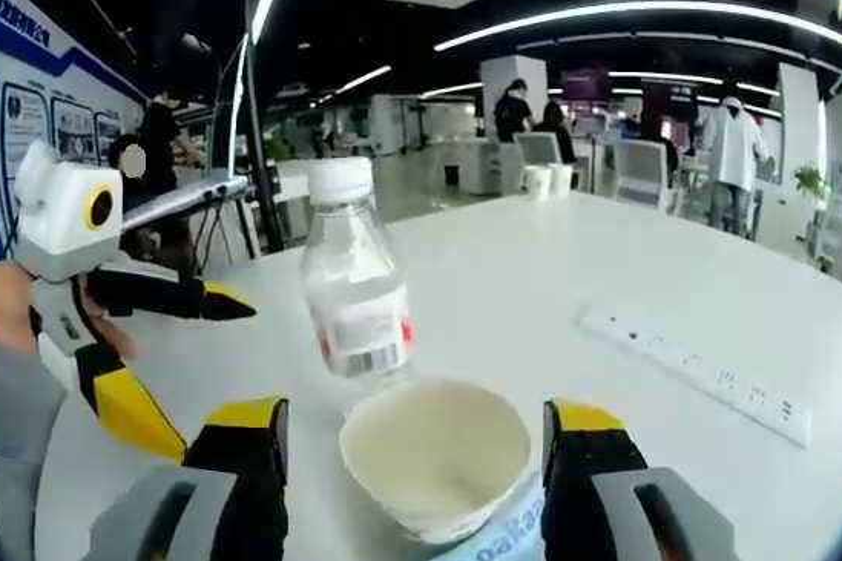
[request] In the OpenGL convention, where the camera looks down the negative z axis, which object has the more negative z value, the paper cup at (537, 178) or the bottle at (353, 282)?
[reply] the paper cup
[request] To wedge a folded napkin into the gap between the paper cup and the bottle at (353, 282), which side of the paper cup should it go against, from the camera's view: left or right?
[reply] left
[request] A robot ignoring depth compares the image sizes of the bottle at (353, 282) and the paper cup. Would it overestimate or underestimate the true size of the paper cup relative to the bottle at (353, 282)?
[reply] underestimate
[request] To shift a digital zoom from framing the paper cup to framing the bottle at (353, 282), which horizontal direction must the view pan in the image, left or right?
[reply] left
